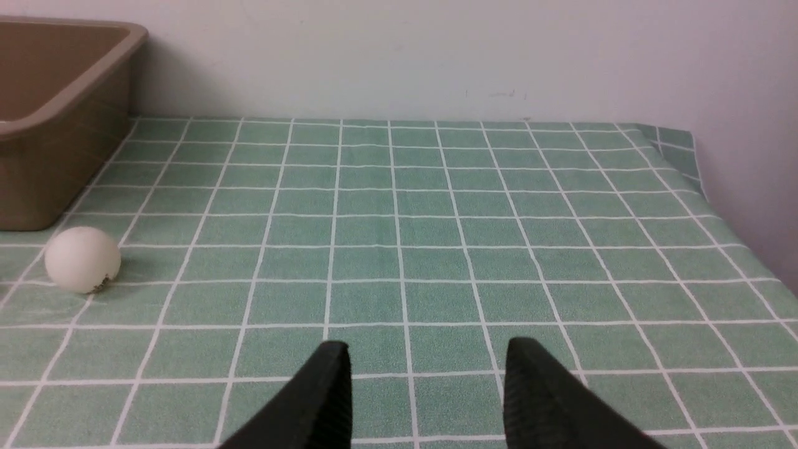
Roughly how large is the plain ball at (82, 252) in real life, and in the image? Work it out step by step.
True size ≈ 4.0 cm
Edge pixels: (82, 226), (82, 293)
Size in the image = 293 − 226 = 67 px
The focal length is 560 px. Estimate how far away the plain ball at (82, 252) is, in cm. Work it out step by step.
Depth = focal length × true size ÷ size in the image = 560 × 4.0 ÷ 67 = 33.4 cm
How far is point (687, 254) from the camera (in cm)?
41.6
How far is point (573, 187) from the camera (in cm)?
49.0
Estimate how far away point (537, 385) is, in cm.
9.3
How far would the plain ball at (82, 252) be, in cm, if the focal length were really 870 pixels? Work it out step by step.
Depth = focal length × true size ÷ size in the image = 870 × 4.0 ÷ 67 = 51.9 cm
